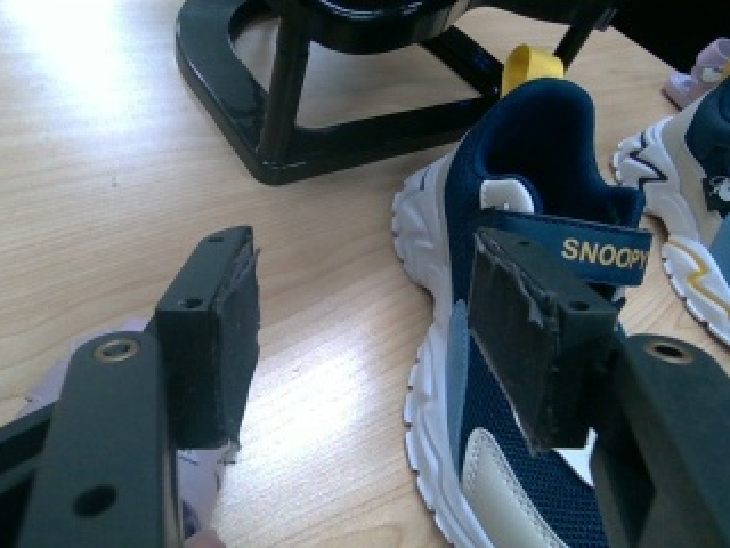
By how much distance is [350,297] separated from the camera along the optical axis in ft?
0.818

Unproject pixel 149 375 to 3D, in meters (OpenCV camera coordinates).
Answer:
(-0.030, 0.014, 0.067)

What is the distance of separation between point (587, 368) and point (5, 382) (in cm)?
19.8

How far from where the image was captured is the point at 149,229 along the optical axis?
239 millimetres

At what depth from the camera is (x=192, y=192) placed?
0.857ft

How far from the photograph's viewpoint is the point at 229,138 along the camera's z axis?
292 mm

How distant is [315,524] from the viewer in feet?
0.592

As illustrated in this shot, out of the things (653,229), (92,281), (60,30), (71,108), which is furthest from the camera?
(653,229)

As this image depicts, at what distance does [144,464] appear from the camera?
0.052 m

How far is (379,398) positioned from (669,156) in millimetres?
284

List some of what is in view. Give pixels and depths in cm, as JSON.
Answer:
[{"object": "sneaker", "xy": [482, 396], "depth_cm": 18.1}]

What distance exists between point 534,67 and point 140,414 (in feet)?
0.755

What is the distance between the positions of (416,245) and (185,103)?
0.570ft

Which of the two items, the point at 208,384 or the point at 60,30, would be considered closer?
the point at 208,384

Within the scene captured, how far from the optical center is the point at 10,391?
175 millimetres

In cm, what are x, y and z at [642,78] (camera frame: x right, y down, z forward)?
(29.4, -20.8, 54.4)

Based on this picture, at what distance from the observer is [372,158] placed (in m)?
0.319

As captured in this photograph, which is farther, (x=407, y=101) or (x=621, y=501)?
(x=407, y=101)
